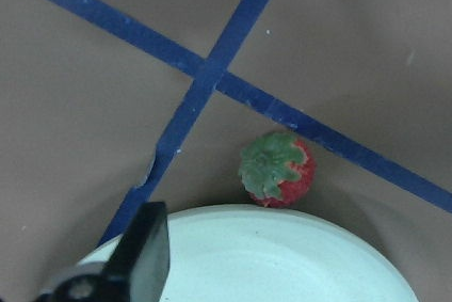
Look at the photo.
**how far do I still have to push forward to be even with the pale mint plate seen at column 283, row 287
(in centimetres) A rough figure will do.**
7 cm or so.

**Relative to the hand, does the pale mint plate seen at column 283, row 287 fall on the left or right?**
I'd say left.

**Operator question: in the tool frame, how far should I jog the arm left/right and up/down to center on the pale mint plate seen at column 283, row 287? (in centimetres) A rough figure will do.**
It's 1 cm left and 8 cm down in the gripper's frame.

